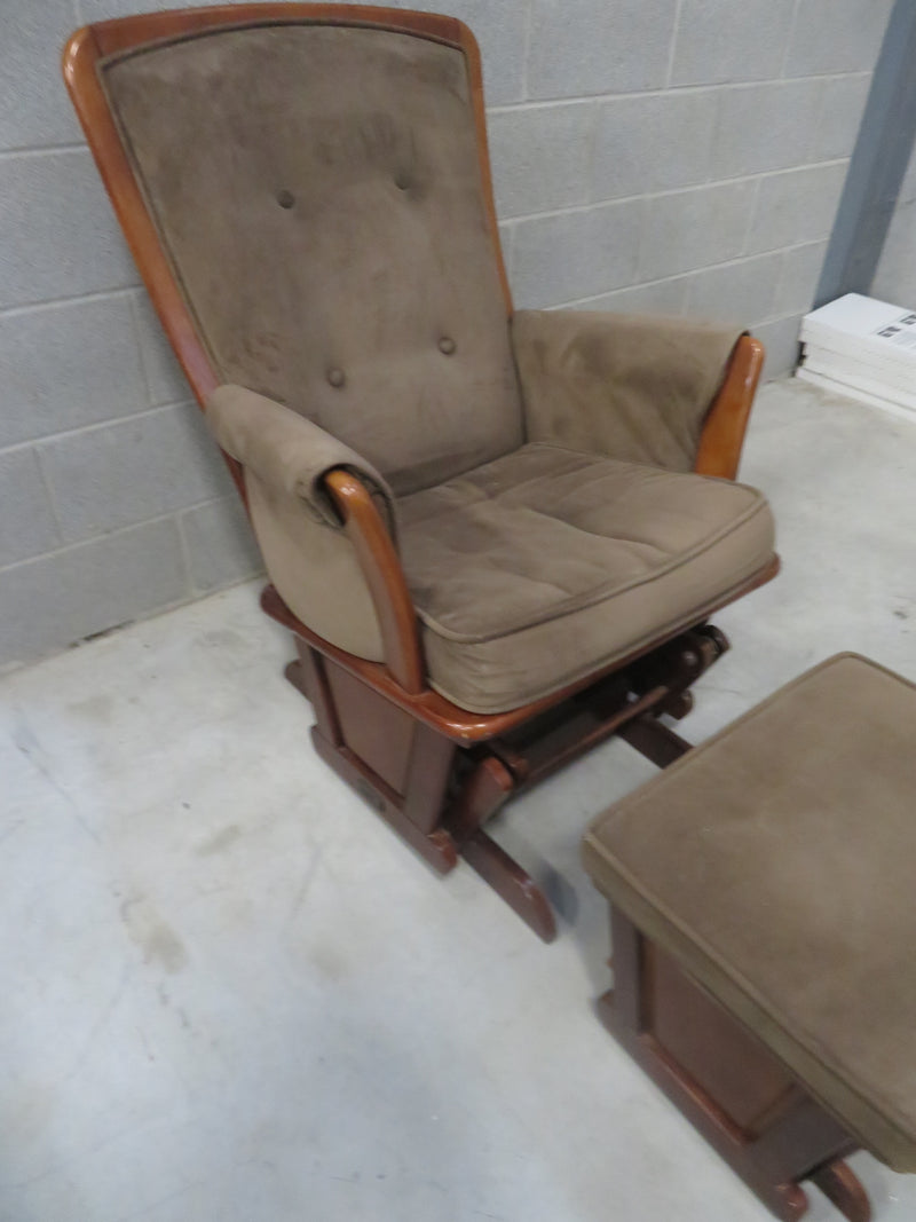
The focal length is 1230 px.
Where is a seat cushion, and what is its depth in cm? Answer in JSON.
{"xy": [567, 565], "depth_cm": 162.9}
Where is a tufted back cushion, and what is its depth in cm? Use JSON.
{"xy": [332, 233], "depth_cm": 178.9}
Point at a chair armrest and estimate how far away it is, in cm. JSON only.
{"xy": [328, 504], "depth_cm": 142.8}
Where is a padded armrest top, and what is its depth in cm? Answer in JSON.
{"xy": [620, 381], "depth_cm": 188.5}
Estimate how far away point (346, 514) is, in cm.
141.9
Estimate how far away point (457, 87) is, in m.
1.872
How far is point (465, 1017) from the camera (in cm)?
161.9
